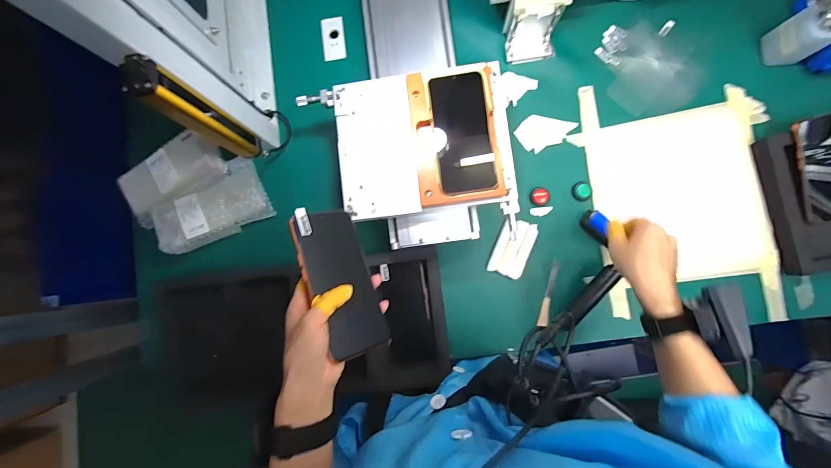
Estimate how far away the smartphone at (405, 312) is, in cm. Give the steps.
Opposite edges: (400, 262), (414, 362)
Real span across the line of sight ≈ 16.7 cm
Span in the image = √((414 − 400)² + (362 − 262)²) = 101 px
Focal length ≈ 350 px
Distance from the camera = focal length × real span / span in the image = 350 × 16.7 / 101 = 57.9 cm
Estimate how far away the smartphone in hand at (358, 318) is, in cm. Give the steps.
Opposite edges: (301, 207), (355, 358)
Real span across the line of sight ≈ 17.9 cm
Span in the image = √((355 − 301)² + (358 − 207)²) = 160 px
Distance from the camera = focal length × real span / span in the image = 350 × 17.9 / 160 = 39.2 cm
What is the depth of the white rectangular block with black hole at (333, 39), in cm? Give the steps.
Opposite edges: (330, 17), (335, 60)
Real span across the line of sight ≈ 7.9 cm
Span in the image = √((335 − 330)² + (60 − 17)²) = 43 px
Distance from the camera = focal length × real span / span in the image = 350 × 7.9 / 43 = 64.3 cm
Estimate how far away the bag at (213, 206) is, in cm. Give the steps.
Opposite edges: (154, 233), (262, 183)
Real span across the line of sight ≈ 20.5 cm
Span in the image = √((262 − 154)² + (233 − 183)²) = 119 px
Distance from the camera = focal length × real span / span in the image = 350 × 20.5 / 119 = 60.3 cm
